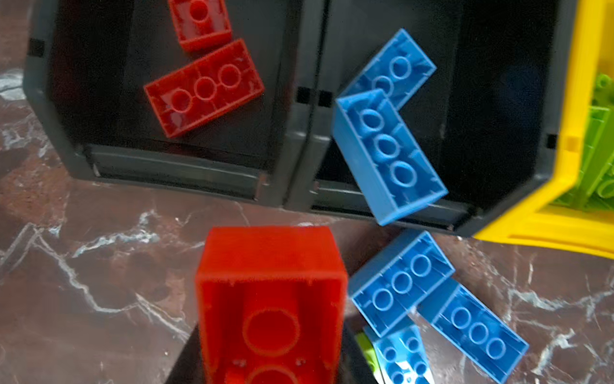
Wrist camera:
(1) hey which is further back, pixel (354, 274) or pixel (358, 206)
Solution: Pixel (354, 274)
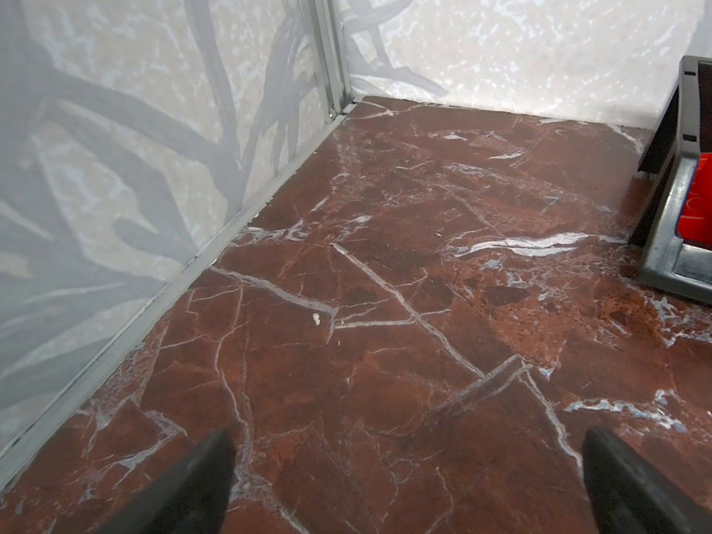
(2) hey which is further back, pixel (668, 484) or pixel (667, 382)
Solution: Pixel (667, 382)
